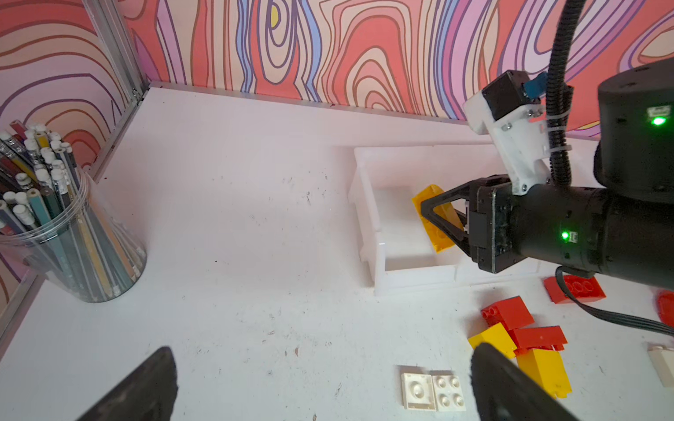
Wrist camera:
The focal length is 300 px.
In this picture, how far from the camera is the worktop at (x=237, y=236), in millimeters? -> about 405 mm
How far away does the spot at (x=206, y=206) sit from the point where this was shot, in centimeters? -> about 42.0 cm
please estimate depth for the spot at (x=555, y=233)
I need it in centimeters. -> about 22.4 cm
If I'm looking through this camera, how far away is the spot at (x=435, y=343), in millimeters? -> about 378 mm
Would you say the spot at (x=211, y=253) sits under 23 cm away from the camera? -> no
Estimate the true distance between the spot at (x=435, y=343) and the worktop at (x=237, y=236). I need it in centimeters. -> about 28.5 cm
